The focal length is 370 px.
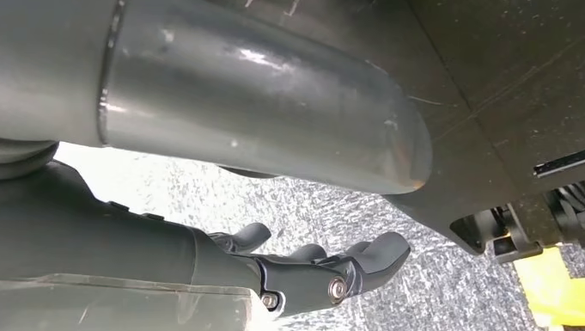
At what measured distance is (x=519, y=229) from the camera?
0.177 m

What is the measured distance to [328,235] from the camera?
2.526ft

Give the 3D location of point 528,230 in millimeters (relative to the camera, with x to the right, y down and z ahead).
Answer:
(115, 32, 175)

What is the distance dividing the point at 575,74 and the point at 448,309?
62.6cm

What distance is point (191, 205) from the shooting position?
997mm

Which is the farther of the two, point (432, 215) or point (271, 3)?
point (432, 215)

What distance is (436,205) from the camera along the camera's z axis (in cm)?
16.5

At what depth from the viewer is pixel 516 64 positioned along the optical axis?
3.95 inches

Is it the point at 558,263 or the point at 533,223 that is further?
the point at 558,263

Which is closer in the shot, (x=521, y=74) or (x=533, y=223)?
(x=521, y=74)

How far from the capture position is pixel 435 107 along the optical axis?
4.48 inches

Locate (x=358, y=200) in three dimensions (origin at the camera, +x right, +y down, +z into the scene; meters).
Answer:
(0.133, 0.070, 0.738)

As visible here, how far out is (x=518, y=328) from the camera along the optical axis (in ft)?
1.881

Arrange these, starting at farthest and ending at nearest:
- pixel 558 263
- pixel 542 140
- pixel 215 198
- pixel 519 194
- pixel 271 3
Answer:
pixel 215 198 > pixel 558 263 > pixel 519 194 > pixel 542 140 > pixel 271 3

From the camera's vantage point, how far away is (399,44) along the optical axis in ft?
0.318

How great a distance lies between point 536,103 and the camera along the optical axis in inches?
4.40

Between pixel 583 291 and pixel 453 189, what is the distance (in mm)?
545

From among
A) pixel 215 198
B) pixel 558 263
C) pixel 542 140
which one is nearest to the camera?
pixel 542 140

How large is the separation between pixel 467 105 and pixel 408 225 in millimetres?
603

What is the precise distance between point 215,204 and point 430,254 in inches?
21.11

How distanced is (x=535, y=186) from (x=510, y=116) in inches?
2.19

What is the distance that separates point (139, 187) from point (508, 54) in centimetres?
114.2

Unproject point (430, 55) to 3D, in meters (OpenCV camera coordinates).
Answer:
(0.038, -0.030, 0.099)
